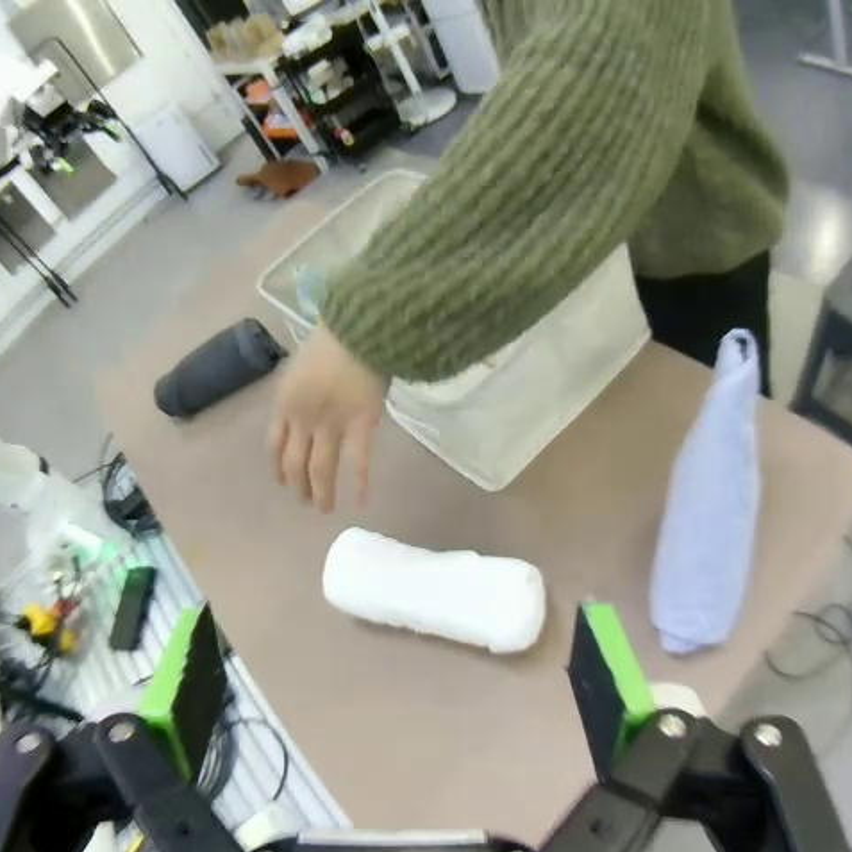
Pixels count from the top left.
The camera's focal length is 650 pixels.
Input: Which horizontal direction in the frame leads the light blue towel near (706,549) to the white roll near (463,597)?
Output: left
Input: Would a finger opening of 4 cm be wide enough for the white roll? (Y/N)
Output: N
